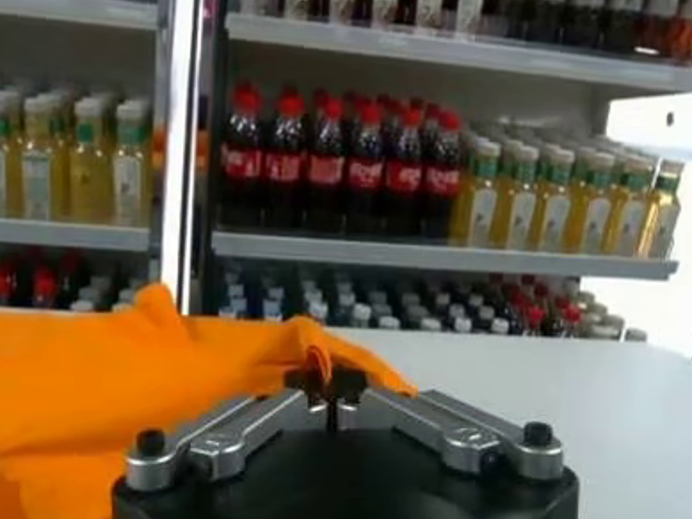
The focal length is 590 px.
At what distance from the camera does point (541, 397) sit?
440mm

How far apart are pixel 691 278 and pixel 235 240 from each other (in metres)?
1.44

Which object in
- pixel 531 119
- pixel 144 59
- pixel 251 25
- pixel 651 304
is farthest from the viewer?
pixel 651 304

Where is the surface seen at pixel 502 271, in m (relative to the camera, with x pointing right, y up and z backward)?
(0.284, -0.021, -1.097)

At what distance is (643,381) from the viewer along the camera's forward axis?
490 mm

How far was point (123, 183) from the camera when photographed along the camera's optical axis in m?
0.95

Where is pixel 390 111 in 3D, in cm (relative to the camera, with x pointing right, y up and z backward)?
(7.9, 27.1, -108.1)

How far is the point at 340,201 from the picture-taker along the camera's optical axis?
41.17 inches

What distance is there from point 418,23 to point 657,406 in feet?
2.50

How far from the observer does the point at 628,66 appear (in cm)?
105.2

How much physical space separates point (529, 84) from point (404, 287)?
56.1cm

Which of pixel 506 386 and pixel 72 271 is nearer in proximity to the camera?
pixel 506 386

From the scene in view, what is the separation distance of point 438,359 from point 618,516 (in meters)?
0.18

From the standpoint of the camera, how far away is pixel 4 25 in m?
1.14

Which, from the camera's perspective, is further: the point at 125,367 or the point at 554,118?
the point at 554,118

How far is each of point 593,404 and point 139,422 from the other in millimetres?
318

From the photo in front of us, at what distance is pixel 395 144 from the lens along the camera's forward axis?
40.69 inches

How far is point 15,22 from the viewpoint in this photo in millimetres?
1140

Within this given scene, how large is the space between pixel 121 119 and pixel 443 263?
0.60m

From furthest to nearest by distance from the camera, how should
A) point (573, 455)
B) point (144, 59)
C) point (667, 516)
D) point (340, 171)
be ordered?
1. point (144, 59)
2. point (340, 171)
3. point (573, 455)
4. point (667, 516)

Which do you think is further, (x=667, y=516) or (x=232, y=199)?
(x=232, y=199)

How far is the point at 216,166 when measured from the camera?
3.183ft

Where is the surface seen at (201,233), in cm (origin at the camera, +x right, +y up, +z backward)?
(-23.3, 4.2, -93.8)
